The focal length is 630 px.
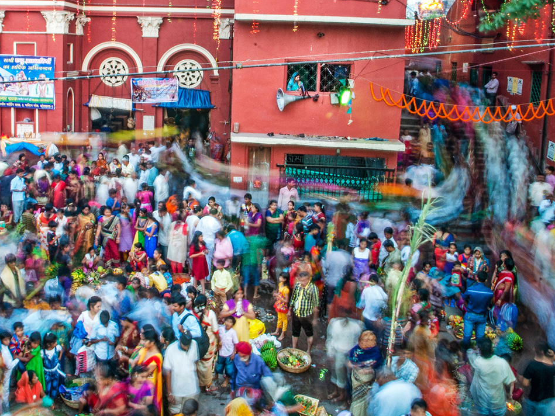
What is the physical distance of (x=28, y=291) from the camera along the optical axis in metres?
8.80

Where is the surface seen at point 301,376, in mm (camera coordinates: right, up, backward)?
(328, -2300, -8528)

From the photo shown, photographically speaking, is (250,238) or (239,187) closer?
(250,238)

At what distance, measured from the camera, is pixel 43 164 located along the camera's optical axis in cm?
1464

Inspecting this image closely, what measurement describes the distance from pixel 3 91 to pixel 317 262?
48.8ft

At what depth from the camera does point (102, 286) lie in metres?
8.70

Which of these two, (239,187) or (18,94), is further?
(18,94)

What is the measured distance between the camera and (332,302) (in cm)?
903

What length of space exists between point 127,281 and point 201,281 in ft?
7.55

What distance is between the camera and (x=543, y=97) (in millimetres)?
15613

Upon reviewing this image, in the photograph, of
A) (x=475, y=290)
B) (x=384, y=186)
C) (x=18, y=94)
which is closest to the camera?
(x=475, y=290)

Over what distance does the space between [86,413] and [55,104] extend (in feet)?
49.3

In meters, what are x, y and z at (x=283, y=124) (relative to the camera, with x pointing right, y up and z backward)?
(0.15, 2.09, -15.59)

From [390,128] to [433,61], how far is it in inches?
495

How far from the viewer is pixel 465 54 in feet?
73.0

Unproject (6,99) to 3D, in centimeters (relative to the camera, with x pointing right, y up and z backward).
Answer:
(-872, 350, -2023)

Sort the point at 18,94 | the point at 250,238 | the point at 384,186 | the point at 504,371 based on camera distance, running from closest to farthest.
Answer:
1. the point at 504,371
2. the point at 250,238
3. the point at 384,186
4. the point at 18,94

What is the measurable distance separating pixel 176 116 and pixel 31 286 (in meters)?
13.2

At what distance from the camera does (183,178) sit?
1592cm

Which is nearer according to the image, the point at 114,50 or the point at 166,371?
the point at 166,371

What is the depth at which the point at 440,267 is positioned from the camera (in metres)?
10.4

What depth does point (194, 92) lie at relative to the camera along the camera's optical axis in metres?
20.8

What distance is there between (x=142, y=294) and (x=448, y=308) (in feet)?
16.6
